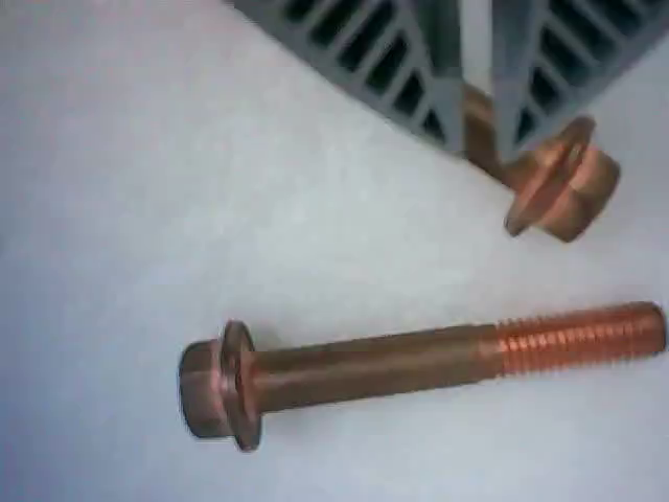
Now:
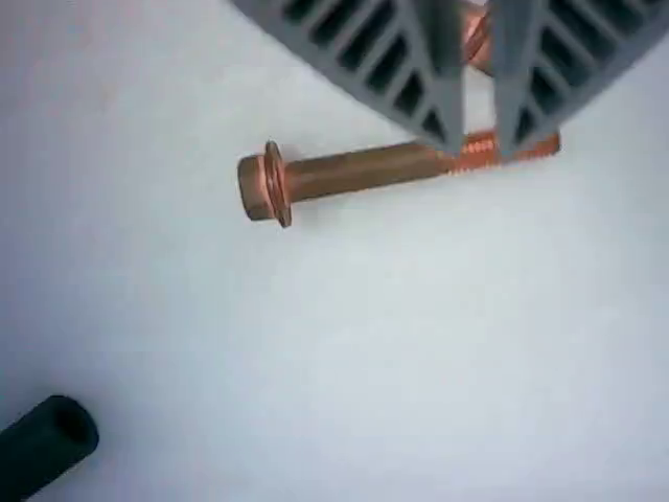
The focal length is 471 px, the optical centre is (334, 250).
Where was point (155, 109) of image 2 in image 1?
out of view
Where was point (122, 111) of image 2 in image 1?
out of view
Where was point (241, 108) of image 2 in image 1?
out of view
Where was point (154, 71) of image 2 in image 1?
out of view
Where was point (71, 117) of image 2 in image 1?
out of view
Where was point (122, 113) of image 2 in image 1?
out of view
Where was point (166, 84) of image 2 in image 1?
out of view
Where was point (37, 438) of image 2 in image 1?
out of view
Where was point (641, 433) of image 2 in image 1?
out of view
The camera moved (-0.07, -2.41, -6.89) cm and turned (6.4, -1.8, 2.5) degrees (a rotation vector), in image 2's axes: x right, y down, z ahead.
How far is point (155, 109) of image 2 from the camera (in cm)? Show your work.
In image 1: out of view, so can't triangulate
Depth ≈ 30.1 cm
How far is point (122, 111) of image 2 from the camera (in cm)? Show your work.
In image 1: out of view, so can't triangulate
Depth ≈ 30.2 cm
